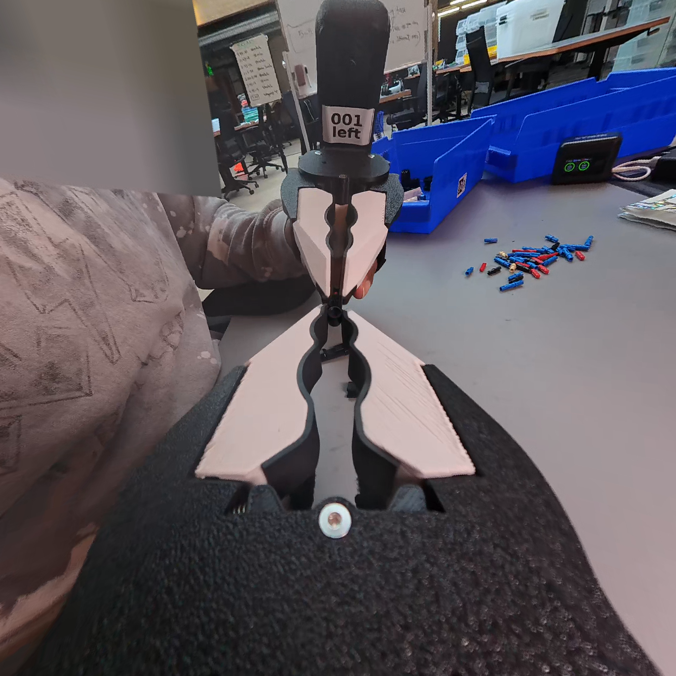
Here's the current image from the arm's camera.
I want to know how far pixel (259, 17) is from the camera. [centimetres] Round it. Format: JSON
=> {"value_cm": 451}
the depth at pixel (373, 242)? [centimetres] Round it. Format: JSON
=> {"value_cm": 18}
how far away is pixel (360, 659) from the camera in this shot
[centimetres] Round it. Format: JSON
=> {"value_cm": 4}
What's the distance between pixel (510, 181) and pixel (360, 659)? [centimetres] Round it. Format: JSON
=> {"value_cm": 67}
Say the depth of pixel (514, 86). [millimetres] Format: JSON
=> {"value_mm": 2877}
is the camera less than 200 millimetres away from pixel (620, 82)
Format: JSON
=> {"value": false}
